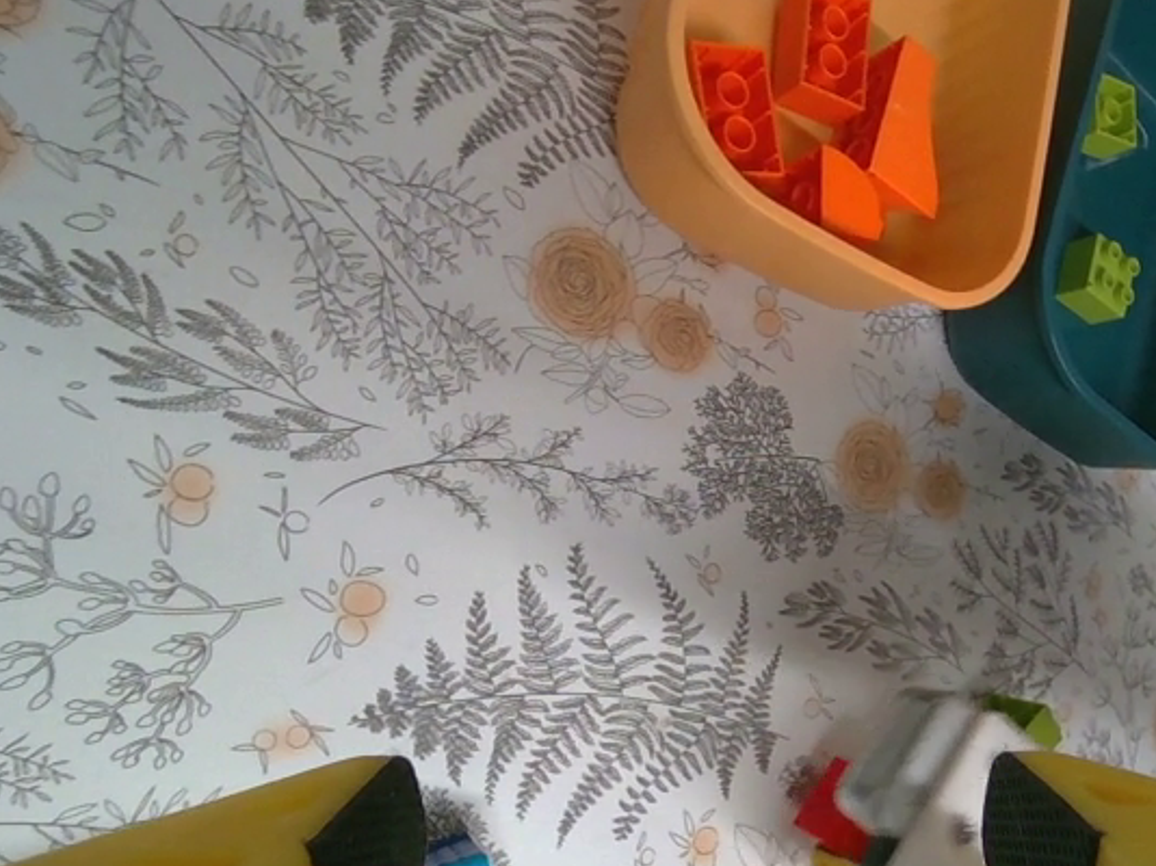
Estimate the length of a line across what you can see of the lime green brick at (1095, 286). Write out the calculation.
Actual size ≈ 3.9 cm
Opposite edges: (1086, 319), (1110, 240)
Size in the image = sqrt((1110 - 1086)^2 + (319 - 240)^2) = 83 px
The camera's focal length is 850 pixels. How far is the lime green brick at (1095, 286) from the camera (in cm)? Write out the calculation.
Distance = focal length * actual size / size in the image = 850 * 3.9 / 83 = 39.9 cm
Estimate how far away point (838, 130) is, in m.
0.347
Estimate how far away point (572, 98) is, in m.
0.299
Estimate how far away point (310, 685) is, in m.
0.250
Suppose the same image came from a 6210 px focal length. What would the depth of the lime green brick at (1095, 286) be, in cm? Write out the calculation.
Distance = focal length * actual size / size in the image = 6210 * 3.9 / 83 = 291.8 cm
